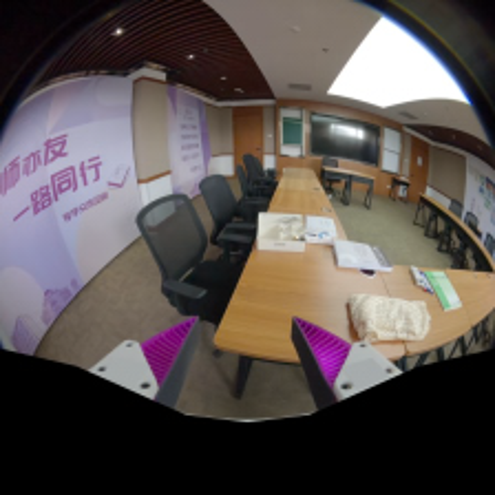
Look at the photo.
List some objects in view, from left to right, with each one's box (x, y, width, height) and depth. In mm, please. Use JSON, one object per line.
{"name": "black mesh office chair", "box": [137, 194, 104, 131], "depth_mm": 1075}
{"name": "purple banner", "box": [168, 86, 42, 111], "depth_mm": 3537}
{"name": "black mesh office chair", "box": [199, 175, 57, 84], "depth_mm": 1723}
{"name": "wooden door", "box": [232, 106, 31, 60], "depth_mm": 5006}
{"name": "black mesh office chair", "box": [236, 166, 36, 37], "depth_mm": 2359}
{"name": "black mesh office chair", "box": [243, 155, 35, 42], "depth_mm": 2720}
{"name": "white box", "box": [256, 212, 49, 40], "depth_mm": 898}
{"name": "white book", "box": [305, 214, 31, 31], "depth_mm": 972}
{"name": "large black screen", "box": [312, 113, 68, 53], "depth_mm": 4583}
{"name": "black mesh office chair", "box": [320, 157, 23, 40], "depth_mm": 4238}
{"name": "white book", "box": [334, 239, 59, 33], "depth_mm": 781}
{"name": "cream fabric pouch", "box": [349, 294, 82, 49], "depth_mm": 448}

